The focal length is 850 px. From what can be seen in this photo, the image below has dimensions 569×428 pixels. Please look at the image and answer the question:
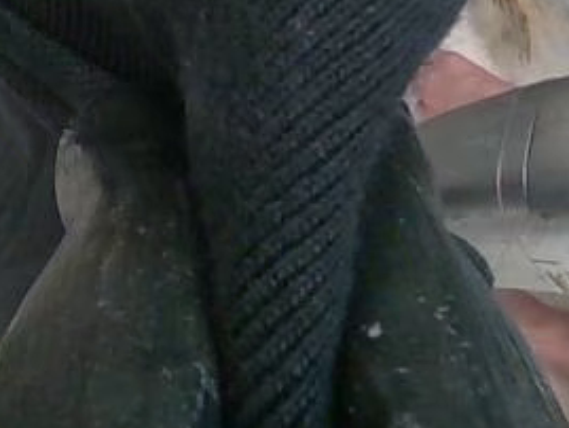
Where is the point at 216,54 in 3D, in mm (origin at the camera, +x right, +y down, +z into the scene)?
(-5, -12, 61)

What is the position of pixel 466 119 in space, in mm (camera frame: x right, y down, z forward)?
(87, -46, 422)

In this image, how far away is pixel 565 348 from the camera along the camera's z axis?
3.204 ft

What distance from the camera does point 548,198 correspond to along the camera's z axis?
1.256 ft

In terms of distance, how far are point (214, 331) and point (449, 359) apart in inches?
0.61

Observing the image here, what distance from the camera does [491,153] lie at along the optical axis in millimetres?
400

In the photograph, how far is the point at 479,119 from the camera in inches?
16.29

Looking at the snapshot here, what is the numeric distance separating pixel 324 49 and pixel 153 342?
2.3 cm

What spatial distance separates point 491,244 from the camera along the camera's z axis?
41.1 centimetres

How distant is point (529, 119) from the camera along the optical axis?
0.392 metres

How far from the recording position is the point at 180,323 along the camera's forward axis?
0.058 m

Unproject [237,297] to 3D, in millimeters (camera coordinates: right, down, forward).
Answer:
(-3, 6, 59)

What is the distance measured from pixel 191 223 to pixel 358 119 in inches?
0.57

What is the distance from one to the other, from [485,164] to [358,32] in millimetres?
354

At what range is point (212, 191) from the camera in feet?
0.199

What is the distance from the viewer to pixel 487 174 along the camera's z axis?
40.1cm
